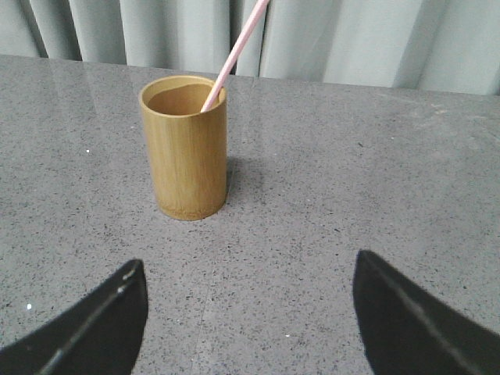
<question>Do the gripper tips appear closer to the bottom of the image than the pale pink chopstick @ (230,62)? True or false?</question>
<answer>true</answer>
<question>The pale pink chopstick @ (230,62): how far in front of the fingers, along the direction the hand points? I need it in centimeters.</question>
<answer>around 27.5 cm</answer>
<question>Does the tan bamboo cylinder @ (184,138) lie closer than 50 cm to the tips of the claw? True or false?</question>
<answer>true</answer>
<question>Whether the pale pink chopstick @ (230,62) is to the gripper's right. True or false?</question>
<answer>false</answer>
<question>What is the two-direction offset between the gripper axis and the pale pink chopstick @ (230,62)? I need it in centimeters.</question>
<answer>left 2.1 cm; up 4.6 cm</answer>
